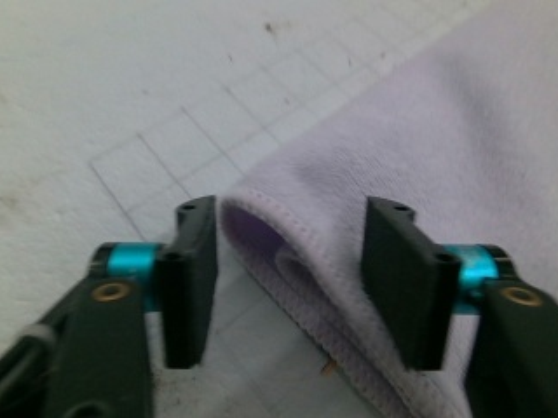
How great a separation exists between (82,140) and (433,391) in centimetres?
12.7

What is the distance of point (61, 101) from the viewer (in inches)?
5.24

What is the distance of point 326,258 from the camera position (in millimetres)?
89

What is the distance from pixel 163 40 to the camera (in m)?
0.155

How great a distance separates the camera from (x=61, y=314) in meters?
0.064

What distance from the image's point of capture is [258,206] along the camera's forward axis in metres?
0.092

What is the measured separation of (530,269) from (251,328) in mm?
79

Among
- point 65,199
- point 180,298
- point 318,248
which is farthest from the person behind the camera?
point 65,199

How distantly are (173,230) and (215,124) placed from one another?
0.045 metres

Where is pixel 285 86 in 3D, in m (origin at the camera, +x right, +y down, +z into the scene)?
(0.002, -0.049, 0.153)

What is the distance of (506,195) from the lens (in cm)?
12.3

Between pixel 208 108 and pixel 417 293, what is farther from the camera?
pixel 208 108

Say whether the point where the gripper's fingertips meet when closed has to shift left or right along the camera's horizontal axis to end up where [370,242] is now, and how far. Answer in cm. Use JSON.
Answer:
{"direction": "right", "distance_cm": 1.9}

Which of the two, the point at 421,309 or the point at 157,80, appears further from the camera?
the point at 157,80

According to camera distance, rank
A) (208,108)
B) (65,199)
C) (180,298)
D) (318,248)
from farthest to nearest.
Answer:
(208,108), (65,199), (318,248), (180,298)

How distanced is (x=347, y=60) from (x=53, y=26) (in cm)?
12.4

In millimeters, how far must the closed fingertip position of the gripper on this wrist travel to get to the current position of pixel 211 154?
42

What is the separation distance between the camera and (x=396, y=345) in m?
0.079

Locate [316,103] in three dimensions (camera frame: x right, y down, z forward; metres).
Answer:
(0.014, -0.042, 0.151)

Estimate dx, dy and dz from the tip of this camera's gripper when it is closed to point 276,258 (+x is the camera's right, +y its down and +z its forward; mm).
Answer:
(-3, 5, -20)

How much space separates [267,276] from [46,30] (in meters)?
0.138

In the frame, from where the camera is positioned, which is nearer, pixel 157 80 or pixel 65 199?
pixel 65 199

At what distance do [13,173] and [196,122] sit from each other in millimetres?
63

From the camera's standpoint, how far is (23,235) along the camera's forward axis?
0.356 ft

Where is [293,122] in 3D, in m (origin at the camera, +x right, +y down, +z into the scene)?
(0.005, -0.033, 0.145)

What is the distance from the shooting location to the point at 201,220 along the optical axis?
0.083 metres

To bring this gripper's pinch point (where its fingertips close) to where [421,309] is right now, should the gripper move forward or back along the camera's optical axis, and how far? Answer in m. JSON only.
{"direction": "back", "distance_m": 0.042}
